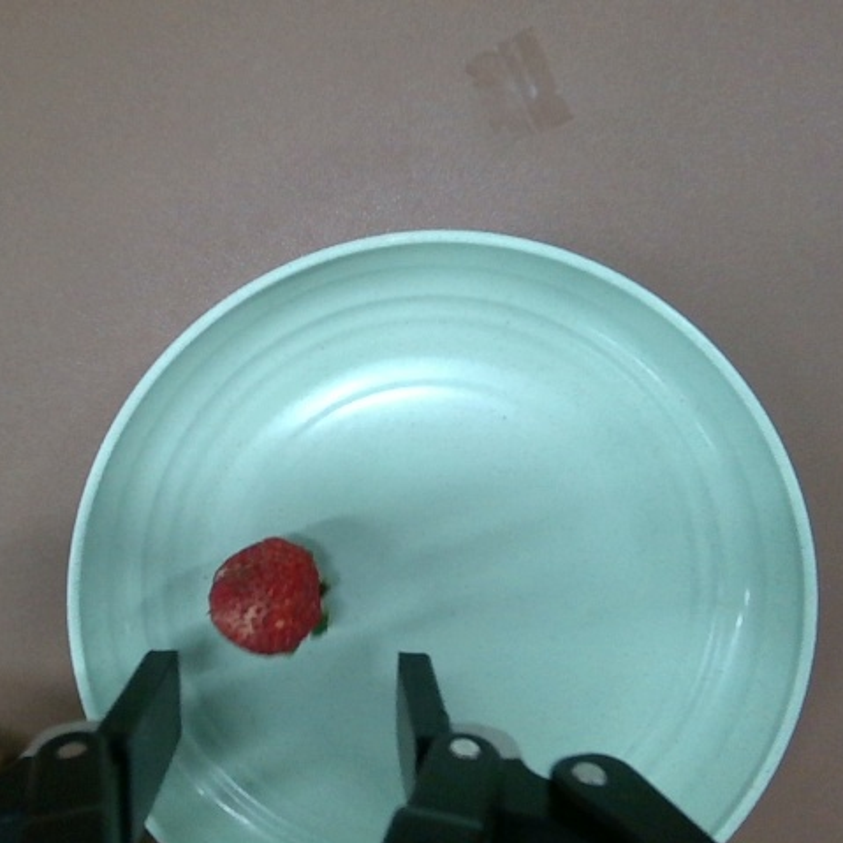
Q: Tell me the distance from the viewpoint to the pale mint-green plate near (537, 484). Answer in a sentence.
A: The pale mint-green plate near (537, 484) sits 200 millimeters from the camera.
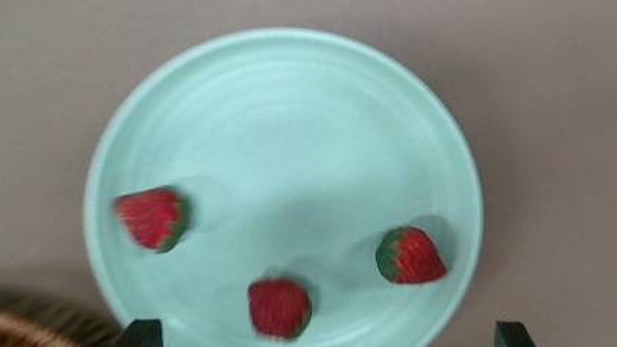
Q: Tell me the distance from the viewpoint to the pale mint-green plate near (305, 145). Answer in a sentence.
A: The pale mint-green plate near (305, 145) sits 301 millimeters from the camera.
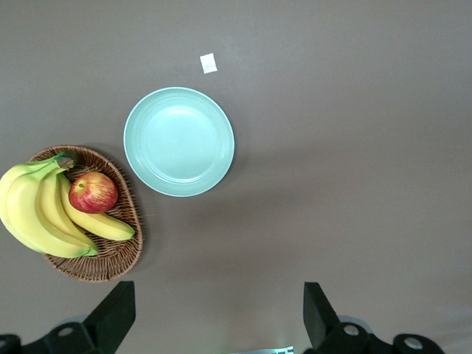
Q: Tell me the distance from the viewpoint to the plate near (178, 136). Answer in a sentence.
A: The plate near (178, 136) sits 532 millimeters from the camera.
